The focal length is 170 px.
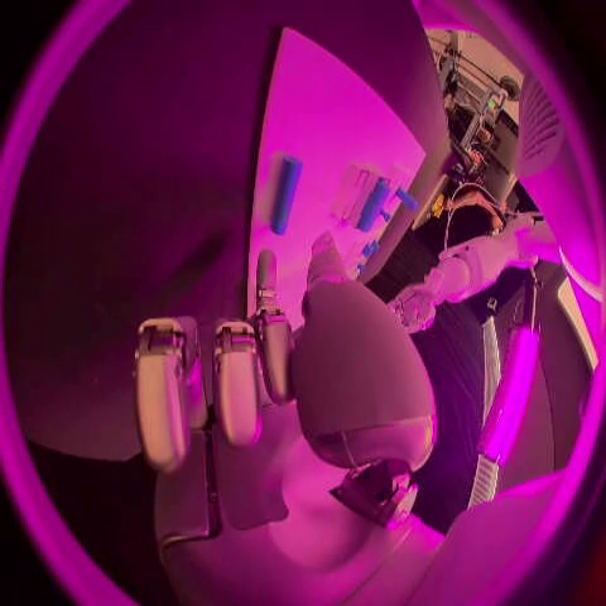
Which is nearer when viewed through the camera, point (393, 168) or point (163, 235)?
point (163, 235)

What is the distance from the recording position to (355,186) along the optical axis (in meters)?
0.17

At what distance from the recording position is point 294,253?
0.20m

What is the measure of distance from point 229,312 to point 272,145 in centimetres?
14.8

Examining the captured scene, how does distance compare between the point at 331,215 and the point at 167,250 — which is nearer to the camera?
the point at 167,250

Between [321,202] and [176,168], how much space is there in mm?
138

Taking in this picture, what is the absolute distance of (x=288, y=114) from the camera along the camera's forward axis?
0.09 meters

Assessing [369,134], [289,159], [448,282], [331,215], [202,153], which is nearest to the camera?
[202,153]

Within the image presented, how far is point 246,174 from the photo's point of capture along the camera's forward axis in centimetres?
10.2

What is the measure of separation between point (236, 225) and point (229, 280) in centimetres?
5.1

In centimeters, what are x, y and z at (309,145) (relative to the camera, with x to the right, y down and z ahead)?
(0.9, -9.9, 11.2)

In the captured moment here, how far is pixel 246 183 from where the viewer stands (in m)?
0.11

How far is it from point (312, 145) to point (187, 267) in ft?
0.41

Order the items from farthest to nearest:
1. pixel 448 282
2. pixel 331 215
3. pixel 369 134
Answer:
pixel 448 282 → pixel 331 215 → pixel 369 134

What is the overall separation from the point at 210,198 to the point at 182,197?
0.062 ft

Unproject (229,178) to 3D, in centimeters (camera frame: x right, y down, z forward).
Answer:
(-4.6, -6.6, 9.5)

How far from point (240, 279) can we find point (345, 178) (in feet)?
0.47

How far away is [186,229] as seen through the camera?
97 millimetres

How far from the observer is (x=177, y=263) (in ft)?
0.35

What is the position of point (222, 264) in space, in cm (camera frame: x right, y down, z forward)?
(-6.8, -2.7, 14.1)

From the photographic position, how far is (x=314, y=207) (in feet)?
0.55

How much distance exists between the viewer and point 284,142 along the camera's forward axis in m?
0.10

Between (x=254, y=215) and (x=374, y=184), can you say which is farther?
(x=374, y=184)
